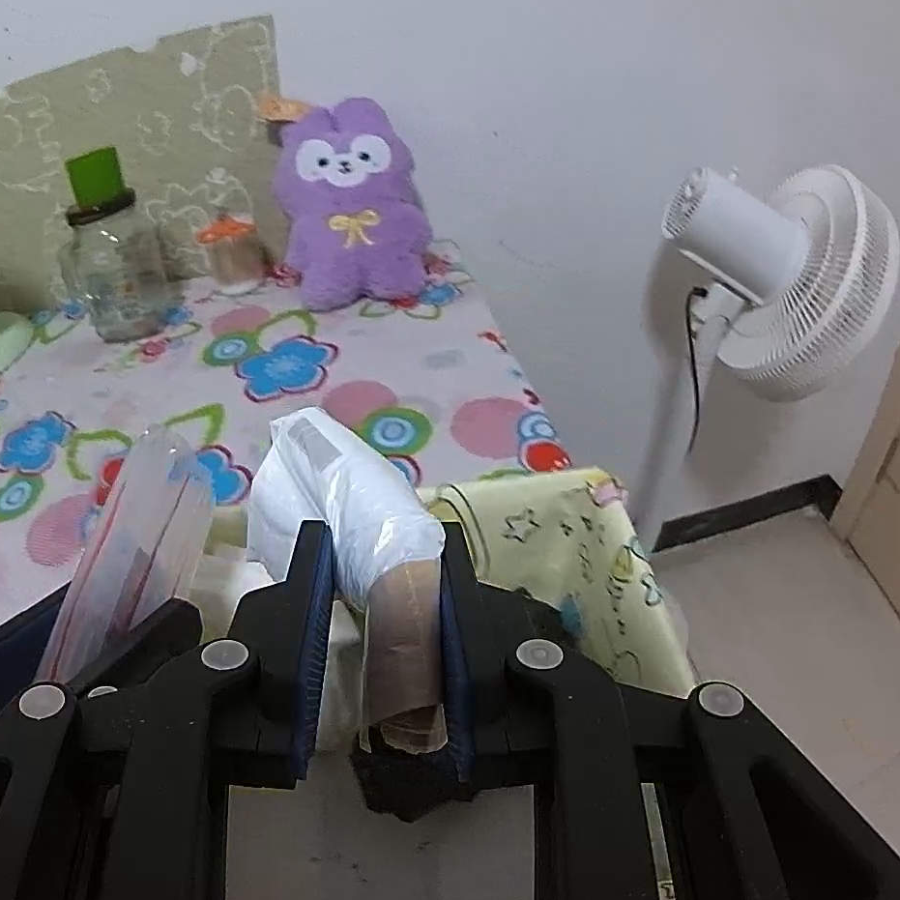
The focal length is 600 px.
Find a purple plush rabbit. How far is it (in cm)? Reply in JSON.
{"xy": [355, 203], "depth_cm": 52.7}
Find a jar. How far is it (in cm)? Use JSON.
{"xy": [113, 271], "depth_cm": 51.7}
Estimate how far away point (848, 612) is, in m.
0.89
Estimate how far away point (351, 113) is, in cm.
56.7
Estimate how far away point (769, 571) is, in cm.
102.3
